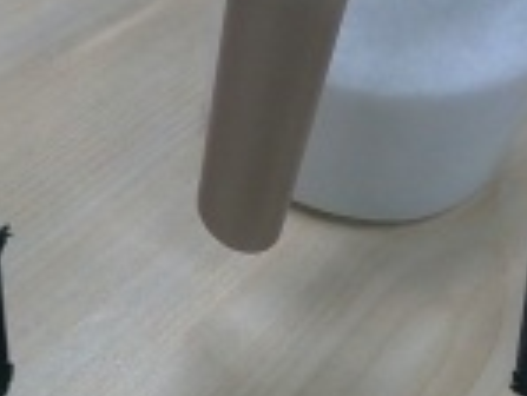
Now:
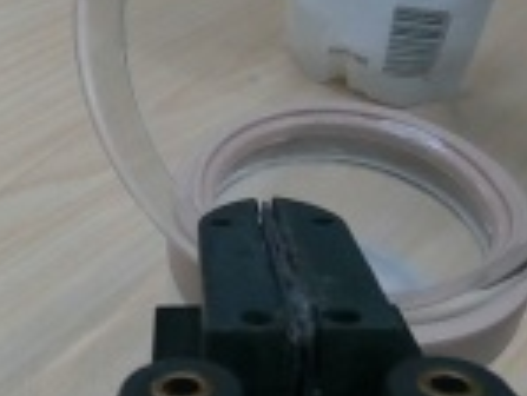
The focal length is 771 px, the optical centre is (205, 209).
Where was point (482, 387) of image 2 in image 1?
on the gripper
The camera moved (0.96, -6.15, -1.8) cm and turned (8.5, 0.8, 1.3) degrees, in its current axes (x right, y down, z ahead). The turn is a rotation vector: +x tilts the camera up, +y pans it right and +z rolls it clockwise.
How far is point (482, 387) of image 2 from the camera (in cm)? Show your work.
In image 1: it moves with the camera, so can't triangulate
Estimated depth: about 7.1 cm
